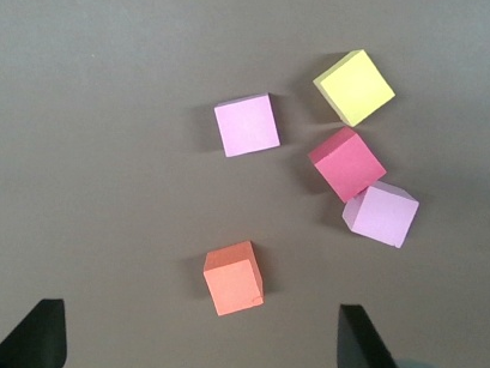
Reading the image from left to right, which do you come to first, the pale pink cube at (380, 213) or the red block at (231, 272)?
The red block

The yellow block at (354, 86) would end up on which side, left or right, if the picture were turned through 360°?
Right

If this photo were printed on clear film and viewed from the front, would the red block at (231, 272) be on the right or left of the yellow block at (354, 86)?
Left

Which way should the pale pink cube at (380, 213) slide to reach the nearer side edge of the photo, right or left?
Right

